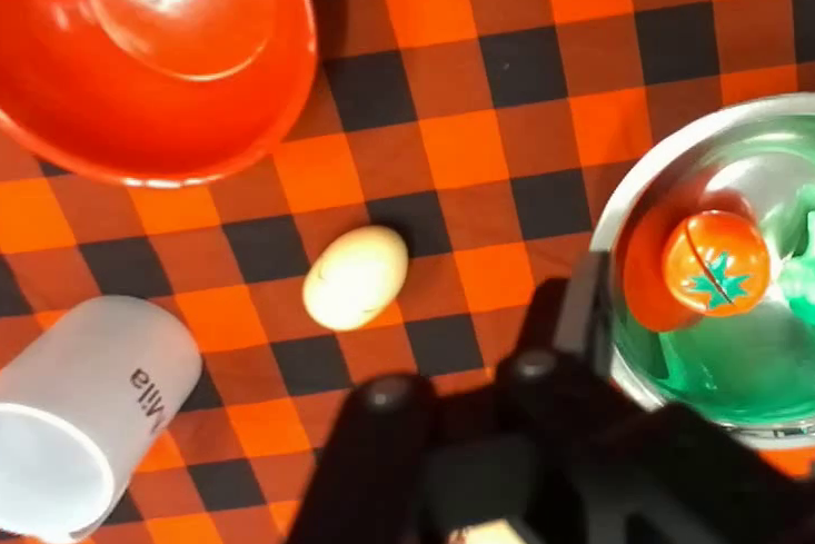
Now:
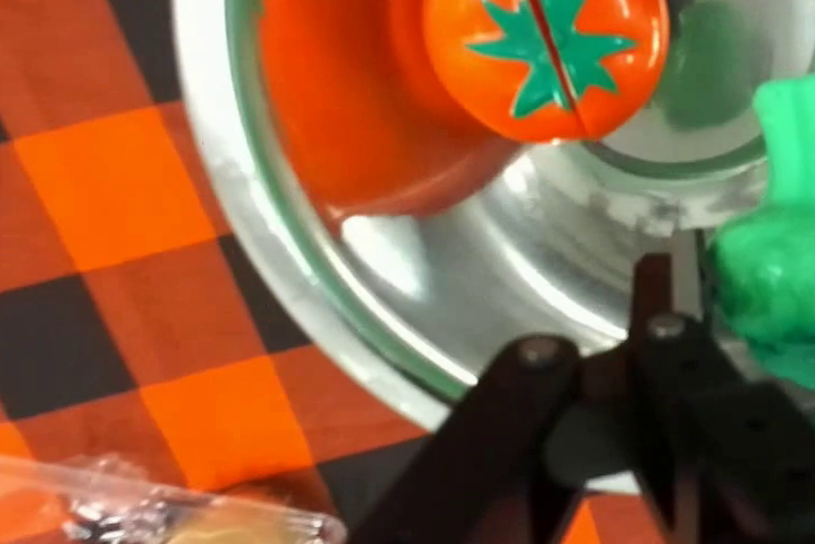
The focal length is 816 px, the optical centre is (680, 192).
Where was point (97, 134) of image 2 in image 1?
[495, 252]
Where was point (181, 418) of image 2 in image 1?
hidden
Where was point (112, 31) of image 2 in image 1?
[513, 209]
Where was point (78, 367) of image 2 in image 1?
[460, 355]
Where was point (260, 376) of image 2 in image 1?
hidden
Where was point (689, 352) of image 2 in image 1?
on the gripper
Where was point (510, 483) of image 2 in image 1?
on the gripper
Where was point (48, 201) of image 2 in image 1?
[465, 279]
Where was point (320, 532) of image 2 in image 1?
hidden
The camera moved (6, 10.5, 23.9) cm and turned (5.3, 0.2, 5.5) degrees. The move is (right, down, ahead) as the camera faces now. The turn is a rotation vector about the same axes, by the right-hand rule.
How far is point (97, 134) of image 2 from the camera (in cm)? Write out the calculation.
Same point in image 1: (495, 252)
Lens distortion: small
Corrected for the turn = (495, 252) rotated by (-5.3, -0.2, -5.5) degrees = (500, 347)
Disparity in x = 500 - 97 = 403 px
Pixels from centre = 500 - 680 = -180 px
Depth = (focal length * move right - pixels from centre * move ahead) / disparity = (816 * 6 - (-180) * 23.9) / 403 = (4896 - (-4302)) / 403 = 9198 / 403 = 22.8 cm
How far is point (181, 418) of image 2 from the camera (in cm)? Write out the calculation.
Same point in image 1: hidden, so can't triangulate
Depth ≈ 25.9 cm
